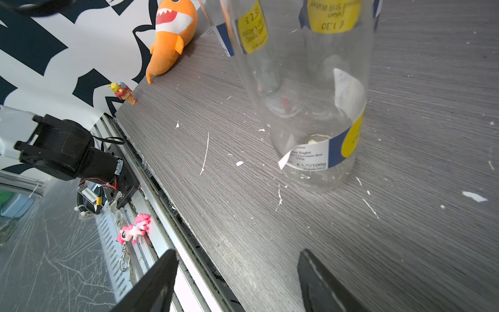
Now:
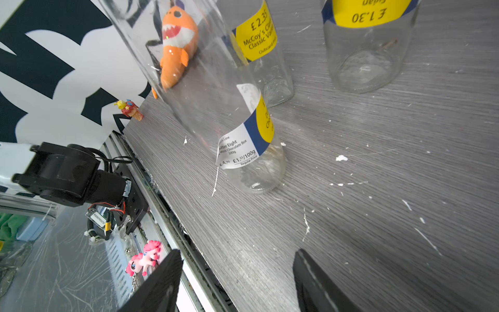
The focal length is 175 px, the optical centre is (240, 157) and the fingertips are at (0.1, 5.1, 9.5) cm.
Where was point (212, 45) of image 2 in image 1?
[209, 33]
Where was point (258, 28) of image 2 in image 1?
[251, 22]
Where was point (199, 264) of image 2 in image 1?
[185, 233]
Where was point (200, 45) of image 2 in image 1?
[197, 33]
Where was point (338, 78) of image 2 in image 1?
[315, 76]
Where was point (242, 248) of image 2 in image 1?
[224, 218]
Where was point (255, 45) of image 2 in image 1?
[250, 39]
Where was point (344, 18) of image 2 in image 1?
[316, 25]
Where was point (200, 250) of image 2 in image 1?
[187, 221]
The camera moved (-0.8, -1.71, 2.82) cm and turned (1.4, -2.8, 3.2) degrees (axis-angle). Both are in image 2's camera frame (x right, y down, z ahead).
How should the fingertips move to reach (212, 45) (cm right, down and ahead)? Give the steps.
In image 1: (209, 33)
Lens distortion: small
With the camera's turn undone = (209, 33) rotated by (-1.4, 2.8, -3.2) degrees = (212, 42)
Parallax in y = 42 − 45 = -3 px, too small to triangulate
Depth by eye ≈ 10.1 cm
Right of the camera ≈ -1.6 cm
Down from the camera ≈ -6.0 cm
From the fingertips = (right, down, depth) − fingertips = (-1.6, -6.0, 10.1) − (0.1, 5.1, 9.5) = (-1.7, -11.1, 0.6) cm
If I closed now, would that point be between the fingertips? no
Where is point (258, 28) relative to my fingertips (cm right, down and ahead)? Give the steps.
In image 1: (251, 22)
Lens distortion: small
With the camera's turn undone = (251, 22) rotated by (-1.4, 2.8, -3.2) degrees = (252, 28)
Parallax in x = 252 − 258 = -6 px, too small to triangulate
Depth by eye ≈ 16.9 cm
Right of the camera ≈ 1.8 cm
Down from the camera ≈ -11.7 cm
From the fingertips = (right, down, depth) − fingertips = (1.8, -11.7, 16.9) − (0.1, 5.1, 9.5) = (1.7, -16.8, 7.4) cm
If I closed now, would that point be between the fingertips? no
